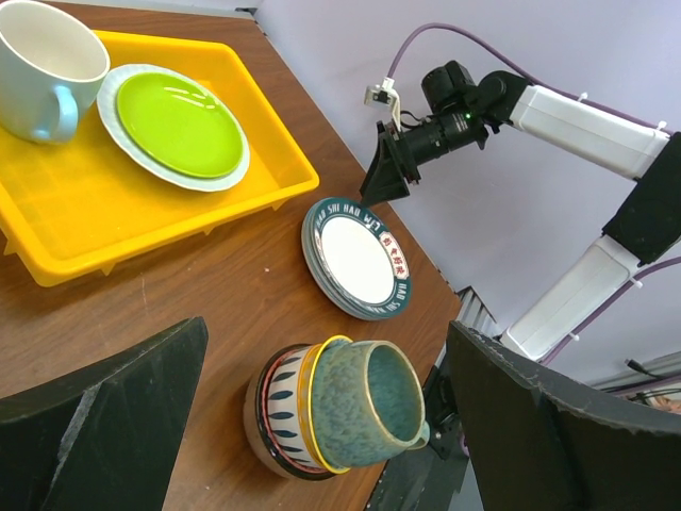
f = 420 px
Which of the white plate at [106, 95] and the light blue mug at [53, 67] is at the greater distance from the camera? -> white plate
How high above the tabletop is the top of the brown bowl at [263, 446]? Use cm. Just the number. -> 6.5
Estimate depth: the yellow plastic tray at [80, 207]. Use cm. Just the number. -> 40.3
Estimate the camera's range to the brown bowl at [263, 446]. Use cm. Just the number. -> 36.0
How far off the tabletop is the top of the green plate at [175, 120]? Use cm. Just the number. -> 4.4
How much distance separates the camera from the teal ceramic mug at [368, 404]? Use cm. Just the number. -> 32.4
